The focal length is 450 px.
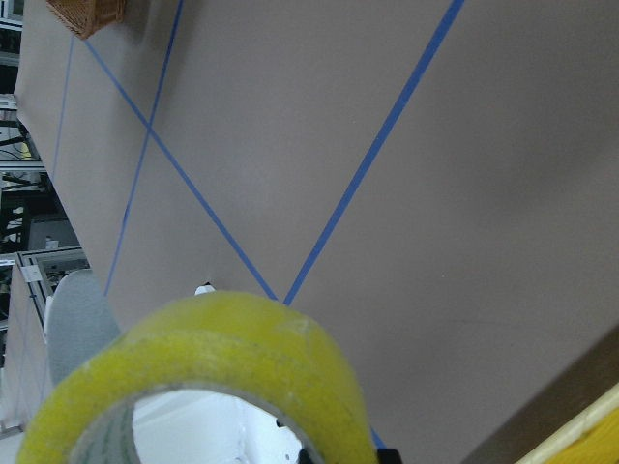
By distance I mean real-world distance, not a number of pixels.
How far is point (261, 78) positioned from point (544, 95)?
11.97 inches

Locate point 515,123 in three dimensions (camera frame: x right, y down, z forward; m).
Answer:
(0.145, -0.076, 0.313)

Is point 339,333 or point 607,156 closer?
point 607,156

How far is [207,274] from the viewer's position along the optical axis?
0.623 meters

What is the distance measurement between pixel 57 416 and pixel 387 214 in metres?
0.329

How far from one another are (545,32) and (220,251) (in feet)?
1.435

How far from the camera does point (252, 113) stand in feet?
1.704

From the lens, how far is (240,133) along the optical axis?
0.540 meters

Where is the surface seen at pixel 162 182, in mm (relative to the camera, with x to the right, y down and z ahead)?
(-230, -75, 695)

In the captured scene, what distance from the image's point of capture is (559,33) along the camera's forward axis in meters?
0.288

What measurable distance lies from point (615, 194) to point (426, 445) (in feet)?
0.845

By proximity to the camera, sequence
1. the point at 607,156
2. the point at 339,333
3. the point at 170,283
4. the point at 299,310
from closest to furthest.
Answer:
the point at 607,156
the point at 339,333
the point at 299,310
the point at 170,283

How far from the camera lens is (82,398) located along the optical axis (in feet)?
0.330

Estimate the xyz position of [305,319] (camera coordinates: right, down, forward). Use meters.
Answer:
(-0.001, 0.026, 0.131)

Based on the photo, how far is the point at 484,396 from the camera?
35.0 cm

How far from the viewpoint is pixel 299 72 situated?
45.9 cm

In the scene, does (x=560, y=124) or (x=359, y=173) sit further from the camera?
(x=359, y=173)

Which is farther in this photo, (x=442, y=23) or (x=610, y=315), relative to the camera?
(x=442, y=23)

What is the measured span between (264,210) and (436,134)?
23.1 cm

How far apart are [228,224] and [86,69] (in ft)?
1.784

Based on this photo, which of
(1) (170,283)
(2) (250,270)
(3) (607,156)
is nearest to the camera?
(3) (607,156)

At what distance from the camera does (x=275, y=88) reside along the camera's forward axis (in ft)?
1.601

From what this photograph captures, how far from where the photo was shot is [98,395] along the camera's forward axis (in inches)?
3.98
